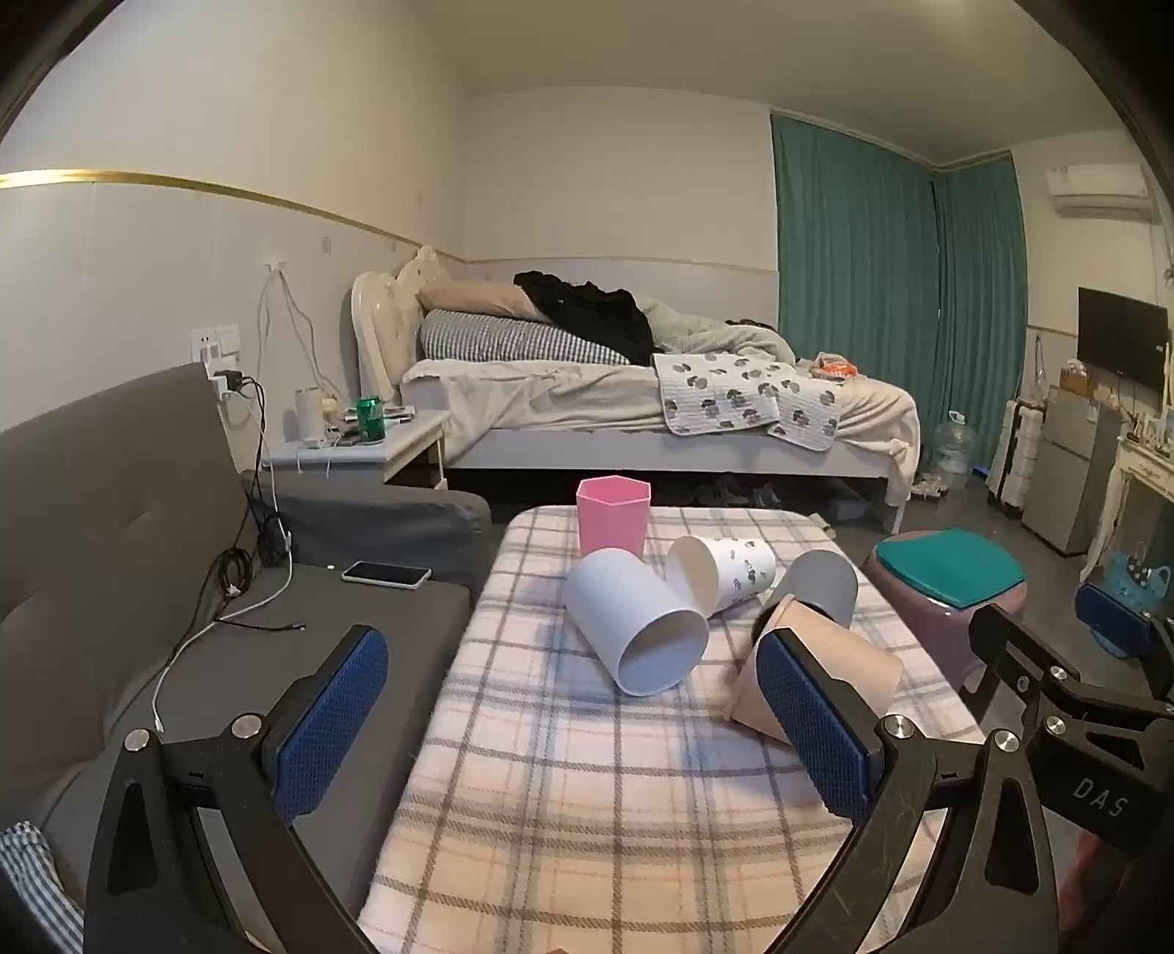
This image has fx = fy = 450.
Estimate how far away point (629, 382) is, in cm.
144.2
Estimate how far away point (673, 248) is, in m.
2.546
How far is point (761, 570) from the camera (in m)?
0.360
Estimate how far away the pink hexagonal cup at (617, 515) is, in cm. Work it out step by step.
Real span ≈ 6.0 cm
Opposite edges: (577, 514), (649, 517)
Apparent span = √((649 - 577)² + (517 - 514)²) = 72 px
Depth = focal length × real span / apparent span = 450 × 6.0 / 72 = 37.5 cm
